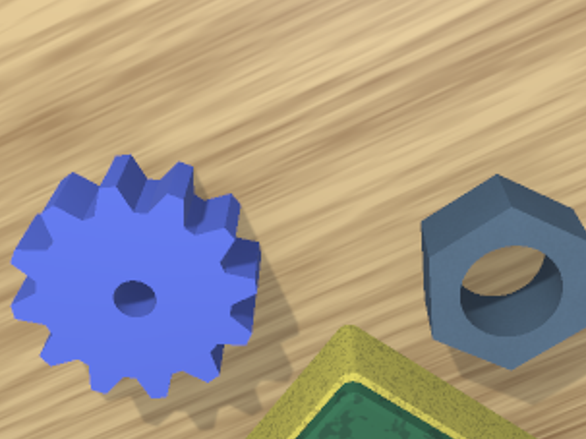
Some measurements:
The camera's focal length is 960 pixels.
How far off is the nut seen at (x=517, y=312) from whoever took this picture? 19.6 centimetres
Looking at this photo, what's the depth of the spot at pixel (x=455, y=147)? 19.0 centimetres
How far away does the gear seen at (x=149, y=250) sit from the point where this was shot? 18.3 centimetres
please estimate depth for the spot at pixel (x=349, y=115) 18.8 centimetres
